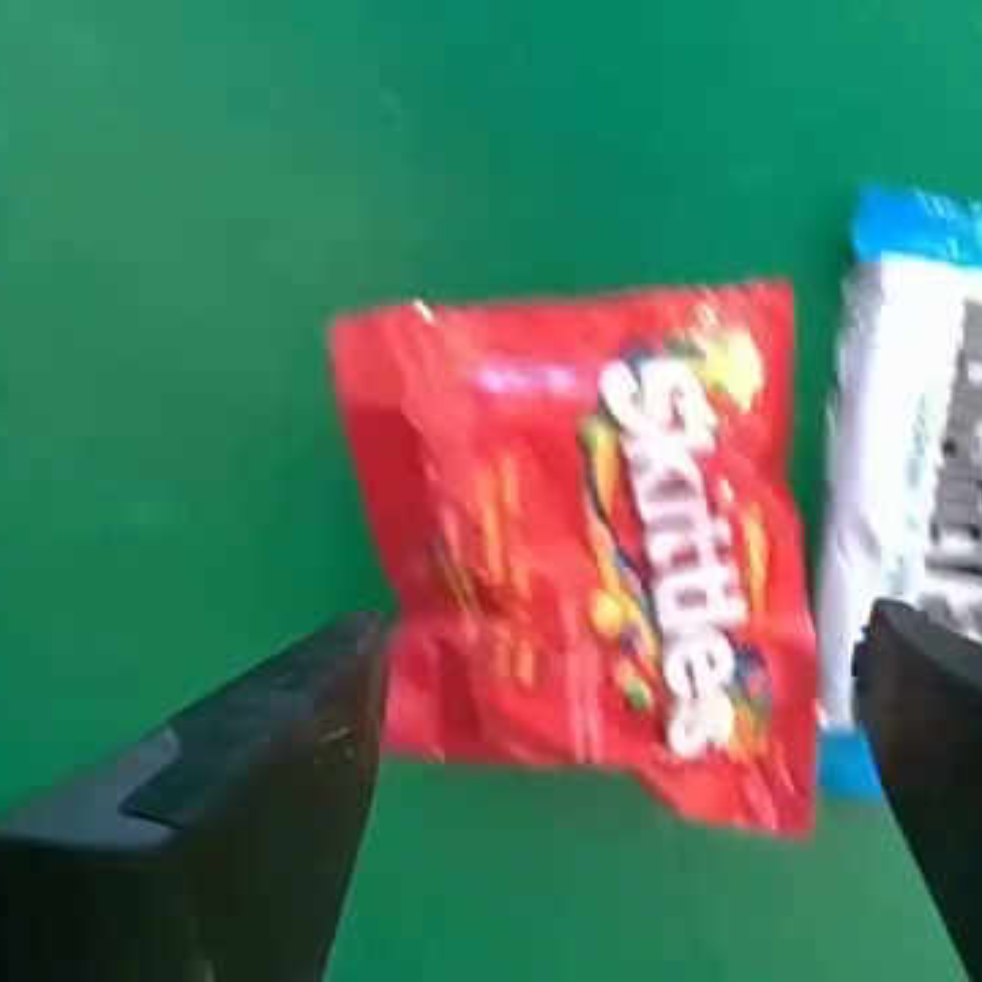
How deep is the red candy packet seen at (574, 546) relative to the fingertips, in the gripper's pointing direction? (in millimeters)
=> 21 millimetres
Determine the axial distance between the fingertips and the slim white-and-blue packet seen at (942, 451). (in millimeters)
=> 30 millimetres
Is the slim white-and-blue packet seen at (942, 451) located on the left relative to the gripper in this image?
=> no
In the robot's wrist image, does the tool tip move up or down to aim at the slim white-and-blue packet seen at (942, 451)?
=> up
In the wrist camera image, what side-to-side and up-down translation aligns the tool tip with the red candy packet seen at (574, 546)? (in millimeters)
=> left by 7 millimetres, up by 3 millimetres
